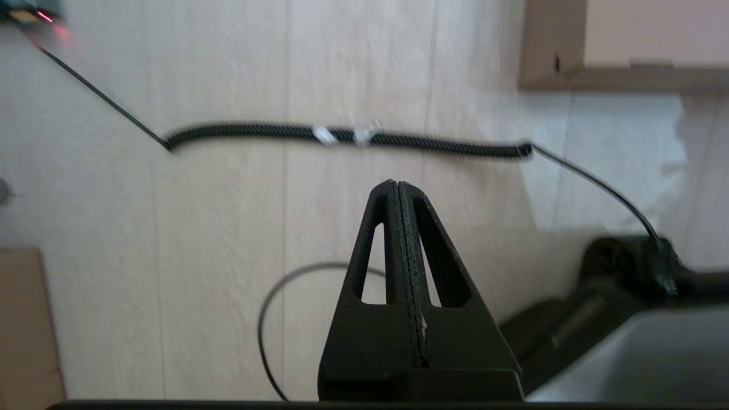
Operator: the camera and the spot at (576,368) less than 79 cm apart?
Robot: Yes
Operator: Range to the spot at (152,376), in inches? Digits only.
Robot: 25.6
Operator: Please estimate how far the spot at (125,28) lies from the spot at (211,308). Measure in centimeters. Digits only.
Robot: 43.5
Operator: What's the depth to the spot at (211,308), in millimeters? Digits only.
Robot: 612
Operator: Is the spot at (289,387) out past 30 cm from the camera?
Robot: Yes
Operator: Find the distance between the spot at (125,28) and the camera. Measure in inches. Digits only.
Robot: 20.5
